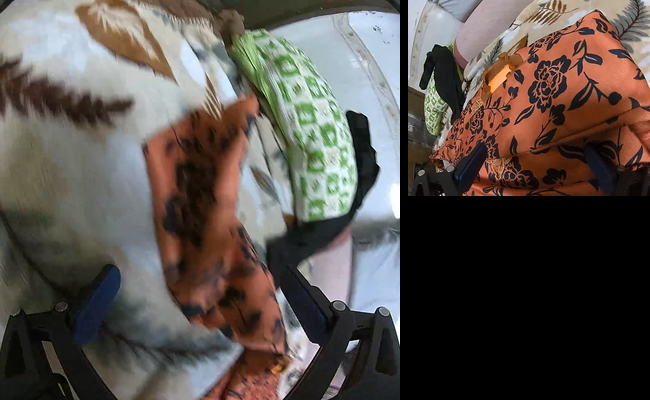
depth from camera for the pink bolster @ (501, 10)
a) 18.6 in b) 13.1 in c) 9.2 in d) 26.4 in
Answer: b
What is the distance between the camera and point (623, 166)?
a) 2.2 in b) 1.0 in
Answer: a
depth from camera for point (568, 166)
a) 3.9 in b) 6.7 in
Answer: a
How far into the scene is point (517, 8), counting from the camera?
a) 12.6 in b) 27.7 in
Answer: a
Is point (513, 39) further away from the camera than point (443, 84)?
a) Yes b) No
Answer: b
Quick one: depth of point (573, 104)?
a) 7.7 in b) 4.3 in c) 25.2 in d) 14.0 in
Answer: b
